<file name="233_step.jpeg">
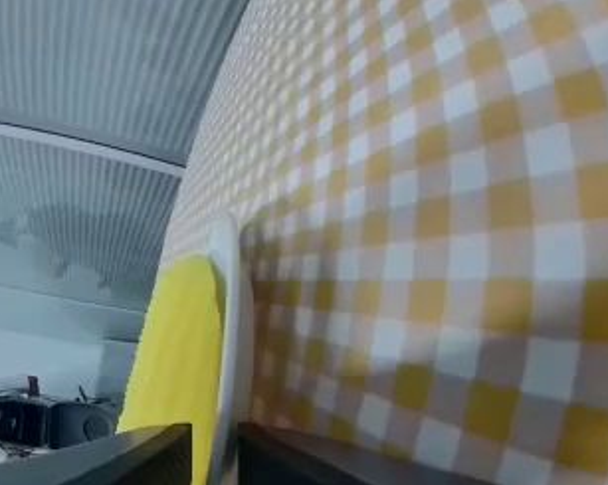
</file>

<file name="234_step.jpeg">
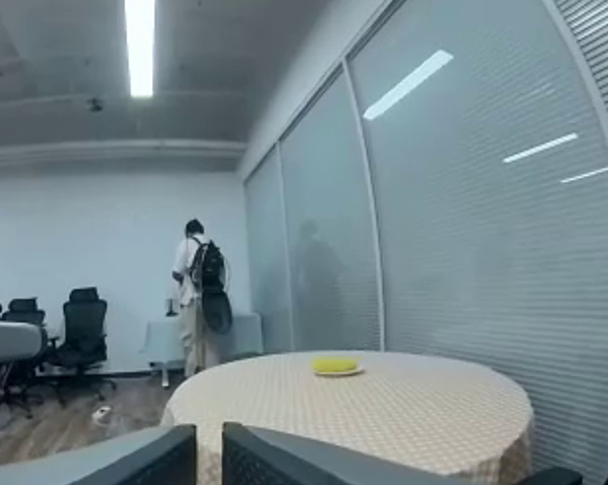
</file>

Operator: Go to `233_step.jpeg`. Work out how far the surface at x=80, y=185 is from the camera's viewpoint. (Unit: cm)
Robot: 63.9 cm.
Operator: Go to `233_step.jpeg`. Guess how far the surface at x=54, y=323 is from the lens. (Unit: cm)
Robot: 148.9 cm, roughly.
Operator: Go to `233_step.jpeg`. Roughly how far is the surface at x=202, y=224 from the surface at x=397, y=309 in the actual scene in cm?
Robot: Approximately 22.7 cm.
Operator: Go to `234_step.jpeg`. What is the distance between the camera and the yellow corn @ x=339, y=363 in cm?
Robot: I'd estimate 102.2 cm.
